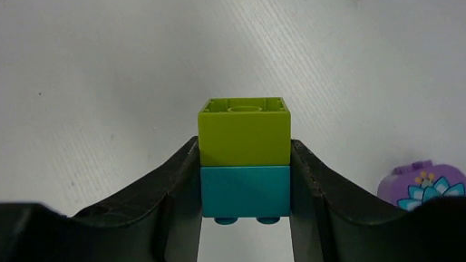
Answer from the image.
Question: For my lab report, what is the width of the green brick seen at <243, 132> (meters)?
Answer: 0.031 meters

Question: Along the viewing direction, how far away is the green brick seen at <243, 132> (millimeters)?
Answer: 124 millimeters

